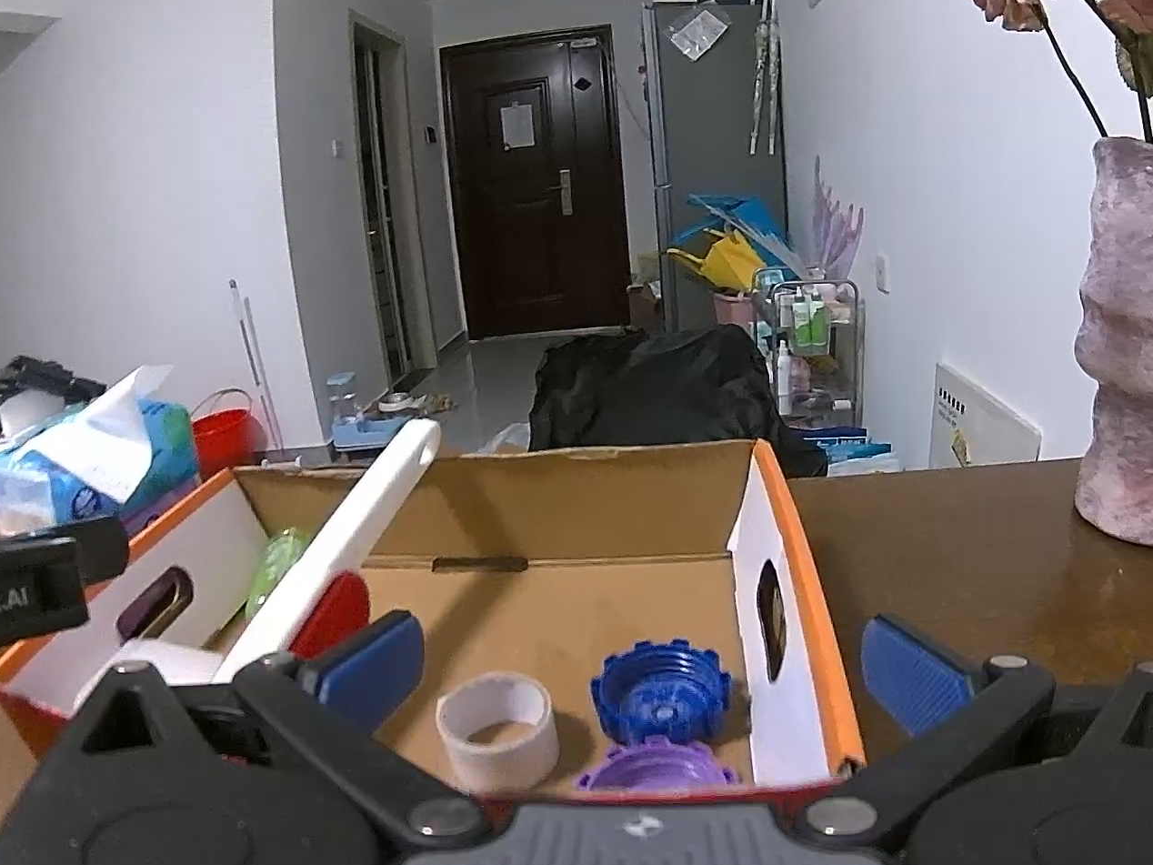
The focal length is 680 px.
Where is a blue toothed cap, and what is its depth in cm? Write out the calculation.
Pixel: (671, 690)
Edge pixels: (592, 693), (729, 689)
Span in pixels = sqrt((729 - 592)^2 + (693 - 689)^2) = 137 px
Actual span: about 5.2 cm
Distance from the camera = focal length * actual span / span in pixels = 680 * 5.2 / 137 = 25.8 cm
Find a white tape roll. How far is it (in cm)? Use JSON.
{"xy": [515, 764], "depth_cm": 21.9}
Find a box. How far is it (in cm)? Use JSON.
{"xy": [525, 563], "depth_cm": 37.3}
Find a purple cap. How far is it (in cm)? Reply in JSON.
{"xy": [656, 764], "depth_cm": 21.0}
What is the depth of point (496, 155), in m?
4.082
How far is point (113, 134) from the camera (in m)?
1.952
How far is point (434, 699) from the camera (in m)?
0.276
